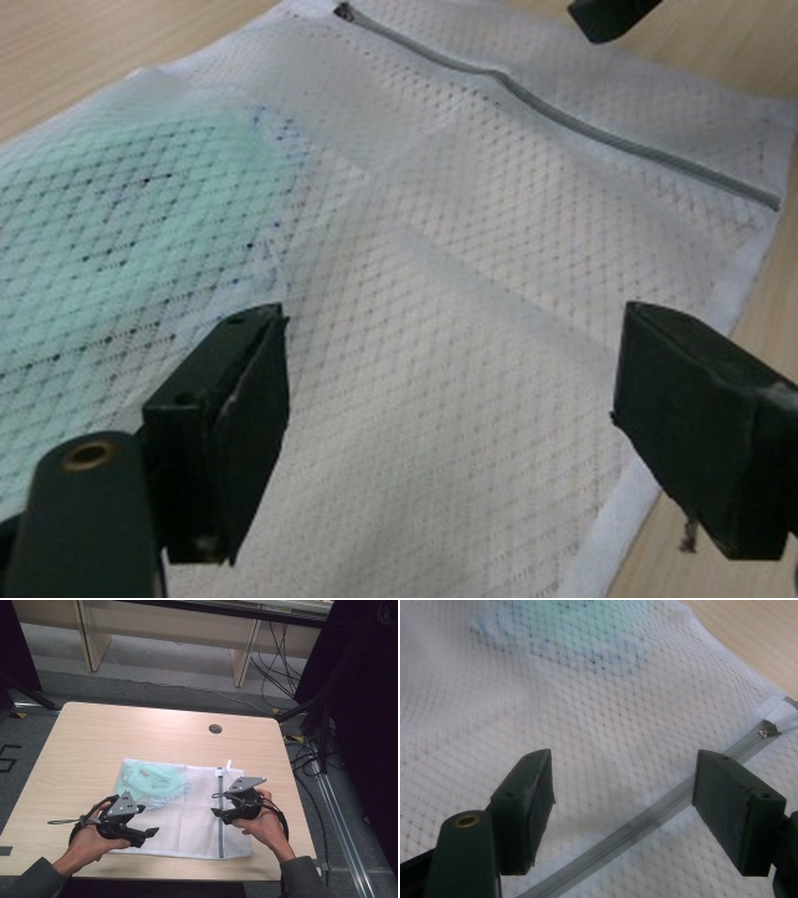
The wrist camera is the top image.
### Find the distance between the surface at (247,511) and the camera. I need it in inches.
3.1 inches

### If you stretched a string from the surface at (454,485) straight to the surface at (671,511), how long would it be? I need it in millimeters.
68 millimeters

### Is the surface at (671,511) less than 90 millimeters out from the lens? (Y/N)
N

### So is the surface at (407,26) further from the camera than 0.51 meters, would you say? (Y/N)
N

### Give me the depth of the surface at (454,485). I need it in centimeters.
16.5 centimeters

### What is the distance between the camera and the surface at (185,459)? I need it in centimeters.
6.7 centimeters

